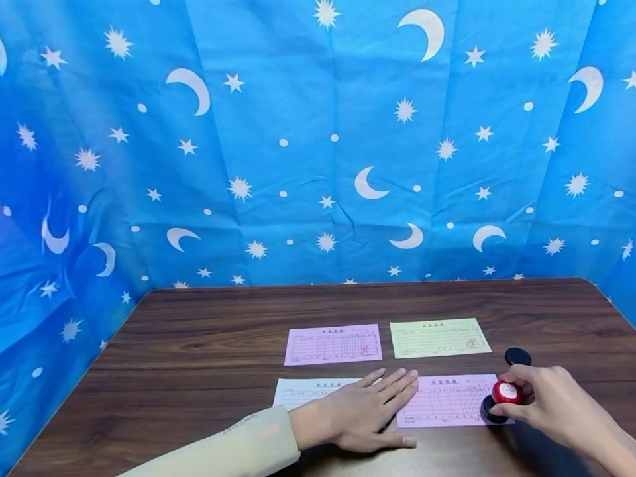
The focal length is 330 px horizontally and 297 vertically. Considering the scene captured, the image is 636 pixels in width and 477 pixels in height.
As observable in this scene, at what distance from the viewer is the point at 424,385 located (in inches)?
20.05

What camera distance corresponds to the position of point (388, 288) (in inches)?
28.76

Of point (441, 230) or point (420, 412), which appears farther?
point (441, 230)

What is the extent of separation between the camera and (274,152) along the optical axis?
0.591 metres

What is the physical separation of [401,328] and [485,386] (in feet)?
0.571

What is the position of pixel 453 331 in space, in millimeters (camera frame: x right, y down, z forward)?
(255, 195, 589)

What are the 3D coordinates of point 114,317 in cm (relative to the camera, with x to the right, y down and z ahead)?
(-39.5, 17.2, 69.8)

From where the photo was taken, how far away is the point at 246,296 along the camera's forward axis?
29.56 inches

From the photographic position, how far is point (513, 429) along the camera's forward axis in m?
0.436

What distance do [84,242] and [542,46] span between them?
834 millimetres

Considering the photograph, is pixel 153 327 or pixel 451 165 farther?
pixel 153 327

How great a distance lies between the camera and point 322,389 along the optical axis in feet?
1.744

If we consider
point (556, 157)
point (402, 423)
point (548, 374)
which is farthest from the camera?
point (556, 157)

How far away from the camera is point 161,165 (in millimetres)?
625

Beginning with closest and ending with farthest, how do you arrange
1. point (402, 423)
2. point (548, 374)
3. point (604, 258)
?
point (548, 374)
point (402, 423)
point (604, 258)

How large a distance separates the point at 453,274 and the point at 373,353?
0.892 ft

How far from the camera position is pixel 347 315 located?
26.11 inches

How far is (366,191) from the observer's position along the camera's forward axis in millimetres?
617

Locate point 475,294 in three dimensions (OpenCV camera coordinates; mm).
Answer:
(343, 136, 675)

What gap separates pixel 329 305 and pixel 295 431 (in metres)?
0.327

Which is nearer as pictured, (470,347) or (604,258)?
(470,347)

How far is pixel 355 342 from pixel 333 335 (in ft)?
0.147

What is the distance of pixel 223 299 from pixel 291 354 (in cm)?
24.1
